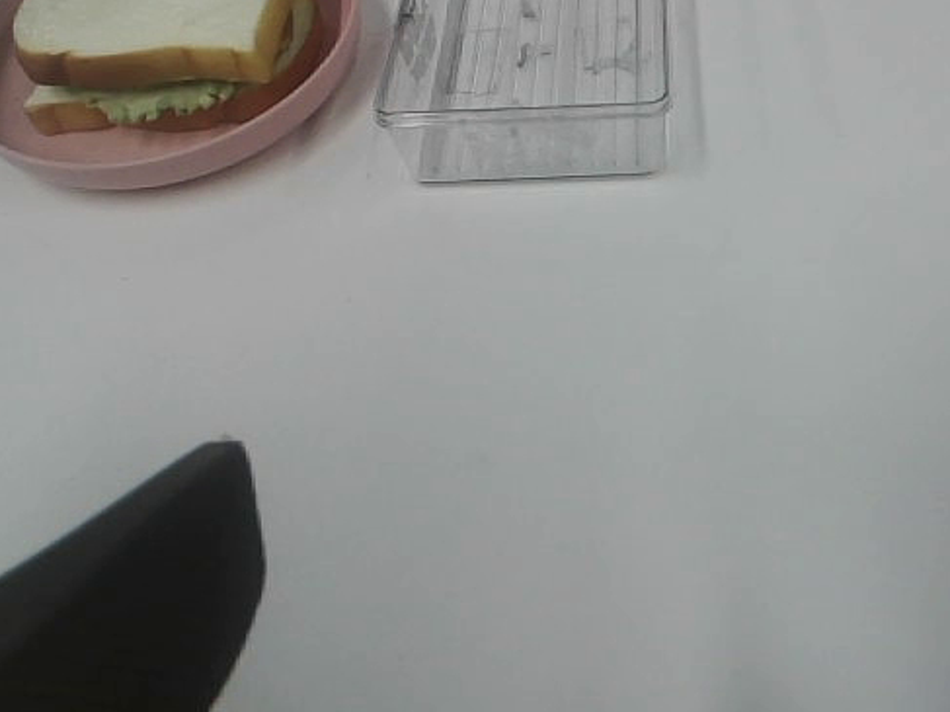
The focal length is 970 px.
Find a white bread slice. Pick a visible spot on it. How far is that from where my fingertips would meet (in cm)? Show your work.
Where the fingertips would meet: pixel (618, 493), depth ≈ 12.0 cm
White bread slice: pixel (158, 10), depth ≈ 49.1 cm
Ahead = object depth − fingertip depth = 49.1 − 12.0 = 37.1 cm
Right of the fingertips ≈ -22.9 cm
Down from the fingertips ≈ -14.6 cm
Distance = √(ahead² + right² + down²) = √(37.1² + (-22.9)² + (-14.6)²) = 46.0 cm
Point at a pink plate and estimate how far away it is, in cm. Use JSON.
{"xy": [112, 158], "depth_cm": 47.5}
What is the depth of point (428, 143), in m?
0.440
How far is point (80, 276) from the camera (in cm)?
43.1
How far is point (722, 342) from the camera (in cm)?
38.7
